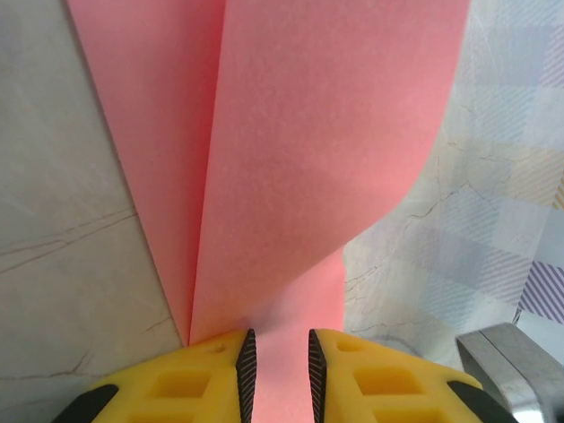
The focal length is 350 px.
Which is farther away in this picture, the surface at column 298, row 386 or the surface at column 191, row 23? That would be the surface at column 298, row 386.
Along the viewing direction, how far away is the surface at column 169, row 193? 6.6 centimeters or so.
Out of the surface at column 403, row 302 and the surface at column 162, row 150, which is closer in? Should be the surface at column 162, row 150.
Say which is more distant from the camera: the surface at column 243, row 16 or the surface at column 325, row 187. I think the surface at column 325, row 187.
